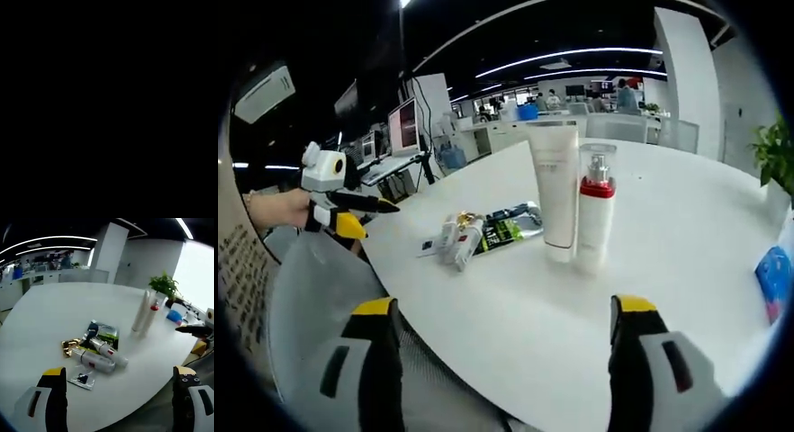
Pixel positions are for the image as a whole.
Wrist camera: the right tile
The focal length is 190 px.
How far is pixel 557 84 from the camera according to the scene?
4426mm

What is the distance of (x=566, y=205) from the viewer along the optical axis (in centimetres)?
21.3

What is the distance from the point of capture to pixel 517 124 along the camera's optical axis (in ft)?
8.618

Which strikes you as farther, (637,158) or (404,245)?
(637,158)

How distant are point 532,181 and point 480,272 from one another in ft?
1.138

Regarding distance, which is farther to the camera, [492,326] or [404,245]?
[404,245]

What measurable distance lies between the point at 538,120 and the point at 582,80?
3487 millimetres

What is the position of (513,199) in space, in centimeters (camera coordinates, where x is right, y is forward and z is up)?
(2.3, 46.6, 4.0)

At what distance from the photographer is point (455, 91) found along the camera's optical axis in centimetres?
471.0

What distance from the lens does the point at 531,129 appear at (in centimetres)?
19.4

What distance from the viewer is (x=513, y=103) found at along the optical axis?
8.837 ft

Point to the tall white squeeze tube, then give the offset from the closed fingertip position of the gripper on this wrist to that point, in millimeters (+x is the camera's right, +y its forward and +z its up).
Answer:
(554, 187), offset (47, 81, 87)

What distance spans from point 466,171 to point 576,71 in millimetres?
5872

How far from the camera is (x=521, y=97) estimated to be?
4.906 m

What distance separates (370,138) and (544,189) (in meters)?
1.698

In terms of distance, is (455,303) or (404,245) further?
(404,245)

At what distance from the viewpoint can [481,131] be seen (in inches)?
142.58

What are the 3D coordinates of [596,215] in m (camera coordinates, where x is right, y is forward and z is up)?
(0.098, 0.185, 0.000)
